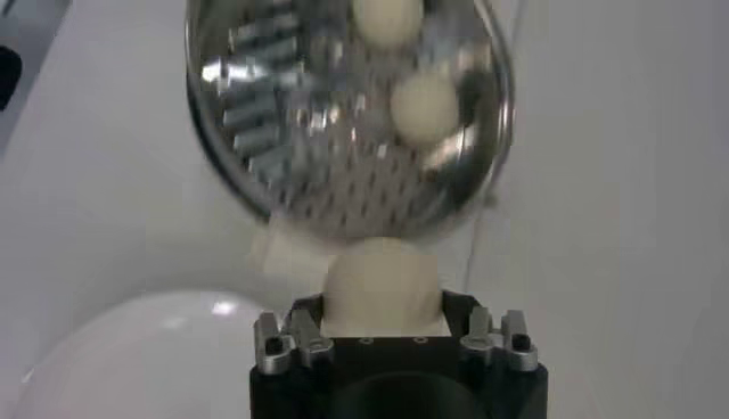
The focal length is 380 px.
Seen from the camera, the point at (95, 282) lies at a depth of 39.8 centimeters.
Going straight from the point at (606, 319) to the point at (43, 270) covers 74.8 centimeters.
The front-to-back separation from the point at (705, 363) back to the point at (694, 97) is 23.2 centimeters.
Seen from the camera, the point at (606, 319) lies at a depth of 58.8 centimeters.
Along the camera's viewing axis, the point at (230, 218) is 45.8 centimeters out.
